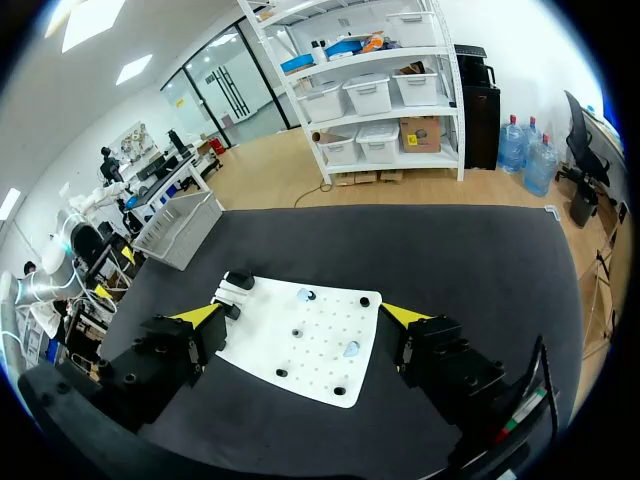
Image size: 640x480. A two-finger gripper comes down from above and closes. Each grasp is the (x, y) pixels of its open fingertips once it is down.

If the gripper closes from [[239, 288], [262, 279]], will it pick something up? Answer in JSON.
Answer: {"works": false, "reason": "finger_hits_object"}

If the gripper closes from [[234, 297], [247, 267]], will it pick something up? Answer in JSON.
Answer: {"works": true}

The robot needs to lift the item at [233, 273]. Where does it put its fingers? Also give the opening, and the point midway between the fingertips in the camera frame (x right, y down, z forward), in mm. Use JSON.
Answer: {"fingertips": [[238, 298], [251, 269]], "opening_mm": 61, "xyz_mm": [-110, 89, 356]}

